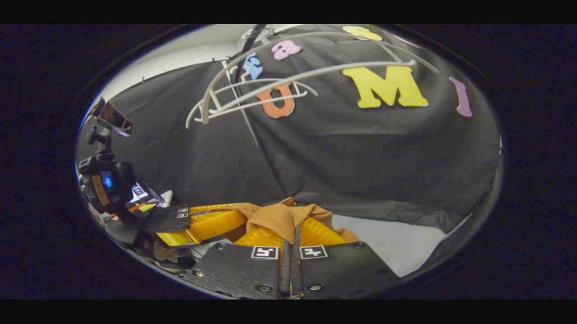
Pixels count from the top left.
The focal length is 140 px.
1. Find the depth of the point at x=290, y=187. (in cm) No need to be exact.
117 centimetres.
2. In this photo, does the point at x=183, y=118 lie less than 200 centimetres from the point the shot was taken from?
Yes.
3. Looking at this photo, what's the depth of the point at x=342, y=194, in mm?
1073 millimetres.
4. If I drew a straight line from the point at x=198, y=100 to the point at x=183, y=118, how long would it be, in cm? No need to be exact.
23 centimetres.
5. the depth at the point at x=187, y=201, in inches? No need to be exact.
42 inches.
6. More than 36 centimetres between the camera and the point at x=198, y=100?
Yes.
